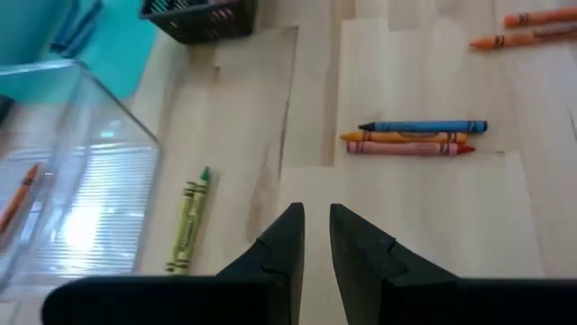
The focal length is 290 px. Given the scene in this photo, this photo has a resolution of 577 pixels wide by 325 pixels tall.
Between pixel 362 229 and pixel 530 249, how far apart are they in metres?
0.168

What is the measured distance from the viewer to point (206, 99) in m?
0.290

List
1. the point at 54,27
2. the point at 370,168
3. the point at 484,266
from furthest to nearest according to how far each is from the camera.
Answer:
the point at 54,27, the point at 370,168, the point at 484,266

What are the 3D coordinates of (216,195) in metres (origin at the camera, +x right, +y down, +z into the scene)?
(-0.063, 0.026, 0.248)

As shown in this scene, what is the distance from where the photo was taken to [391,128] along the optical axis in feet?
0.747

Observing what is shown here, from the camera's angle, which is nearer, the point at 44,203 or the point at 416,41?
the point at 416,41

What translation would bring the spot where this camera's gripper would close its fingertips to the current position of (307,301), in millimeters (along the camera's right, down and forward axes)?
(1, 75, 92)

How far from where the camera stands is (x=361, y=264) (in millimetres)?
73

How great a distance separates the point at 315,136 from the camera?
0.811 ft

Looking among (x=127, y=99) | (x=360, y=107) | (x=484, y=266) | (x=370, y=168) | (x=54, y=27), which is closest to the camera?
(x=484, y=266)

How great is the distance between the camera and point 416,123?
225 mm

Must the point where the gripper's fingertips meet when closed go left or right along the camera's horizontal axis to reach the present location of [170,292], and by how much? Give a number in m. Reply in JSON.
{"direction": "left", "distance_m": 0.025}

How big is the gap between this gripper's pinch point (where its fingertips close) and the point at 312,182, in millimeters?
123

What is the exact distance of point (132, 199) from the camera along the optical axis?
26.6 centimetres

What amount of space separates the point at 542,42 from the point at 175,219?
33.2cm

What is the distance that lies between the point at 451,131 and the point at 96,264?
31.0cm

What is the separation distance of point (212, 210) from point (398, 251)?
7.77 inches

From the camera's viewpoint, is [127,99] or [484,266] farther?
[127,99]

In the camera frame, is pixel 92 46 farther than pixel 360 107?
Yes

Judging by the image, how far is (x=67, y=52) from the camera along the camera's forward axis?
363mm

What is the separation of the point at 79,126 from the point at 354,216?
343mm

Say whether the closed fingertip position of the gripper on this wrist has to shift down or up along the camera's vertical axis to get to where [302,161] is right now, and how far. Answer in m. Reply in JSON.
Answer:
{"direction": "up", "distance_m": 0.022}

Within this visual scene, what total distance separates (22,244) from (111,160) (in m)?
0.112

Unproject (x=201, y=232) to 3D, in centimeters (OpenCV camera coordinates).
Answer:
(-7.3, 5.5, 23.8)

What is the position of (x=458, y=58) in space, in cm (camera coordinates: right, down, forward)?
(14.1, -9.0, 24.3)

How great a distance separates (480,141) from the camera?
0.701ft

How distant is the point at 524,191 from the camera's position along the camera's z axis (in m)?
0.195
